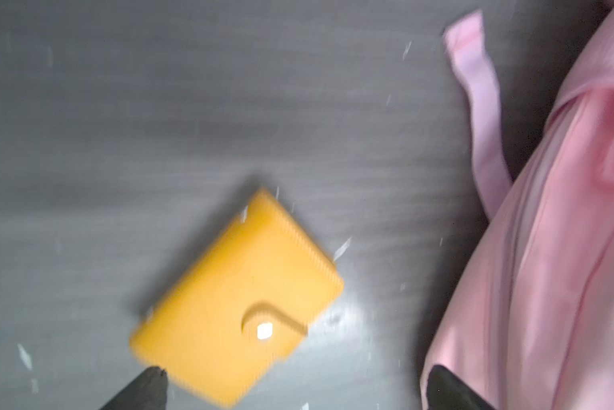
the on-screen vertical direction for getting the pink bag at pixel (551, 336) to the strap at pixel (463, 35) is up
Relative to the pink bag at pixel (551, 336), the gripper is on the left.
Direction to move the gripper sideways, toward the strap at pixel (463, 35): right.
